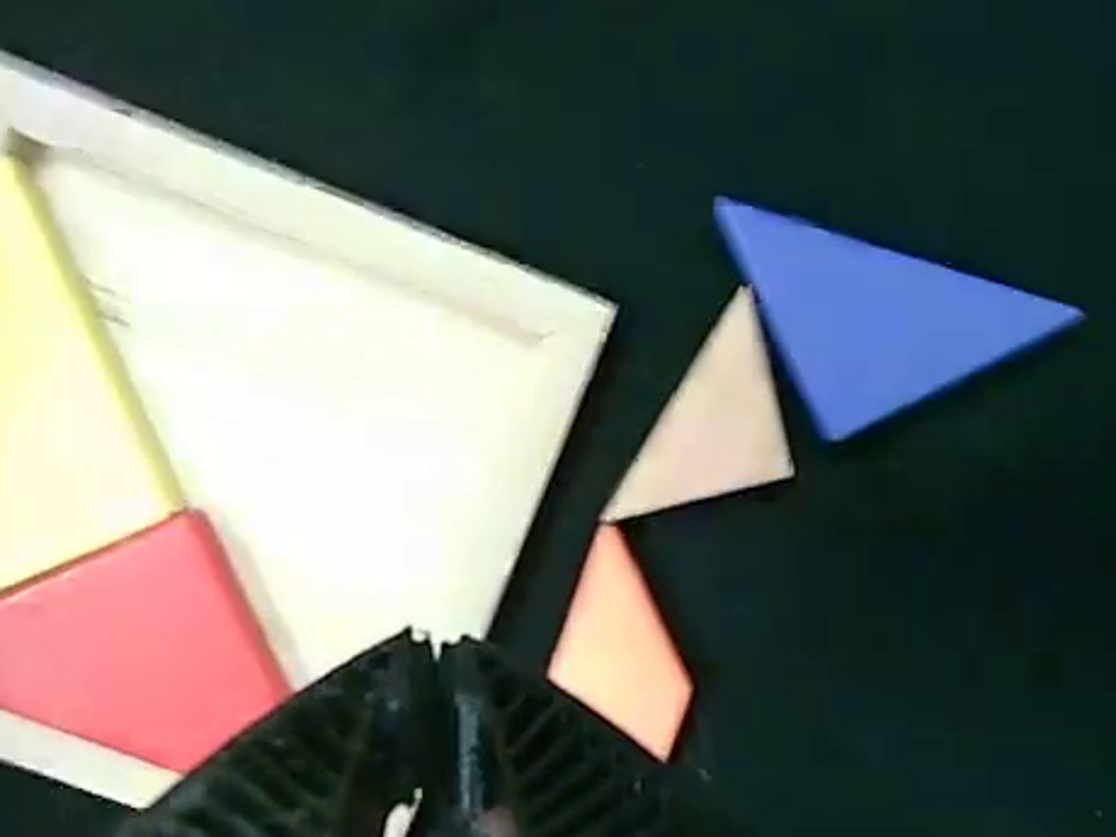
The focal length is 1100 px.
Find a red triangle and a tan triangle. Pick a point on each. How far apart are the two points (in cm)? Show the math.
Red triangle: at (83, 646), depth ≈ 20.8 cm
Tan triangle: at (721, 430), depth ≈ 20.0 cm
Offset in the image plane ≈ 12.5 cm
Depth offset = 20.8 − 20.0 = 0.8 cm
Distance = √(offset in the image plane² + depth offset²) = √(12.5² + 0.8²) = 12.5 cm
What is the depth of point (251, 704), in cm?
20.9
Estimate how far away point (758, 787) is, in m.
0.22
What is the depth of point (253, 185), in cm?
19.7
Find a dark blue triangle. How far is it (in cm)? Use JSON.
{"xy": [881, 319], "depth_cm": 19.5}
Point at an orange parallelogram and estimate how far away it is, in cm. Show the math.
Location: (619, 646)
Edge pixels: (567, 616), (684, 658)
Size in the image = √((684 − 567)² + (658 − 616)²) = 124 px
Physical size ≈ 2.4 cm
Depth = focal length × physical size / size in the image = 1100 × 2.4 / 124 = 21.3 cm
